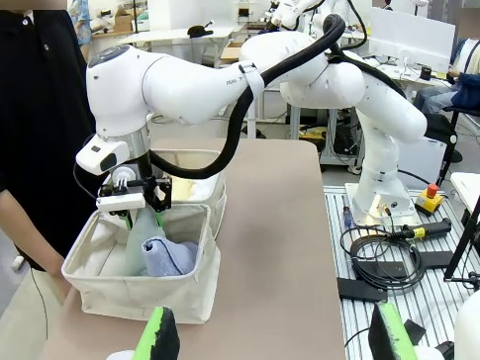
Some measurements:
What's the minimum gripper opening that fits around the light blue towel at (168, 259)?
I'd estimate 6.0 cm.
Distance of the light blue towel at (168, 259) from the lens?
58.9 cm, roughly.
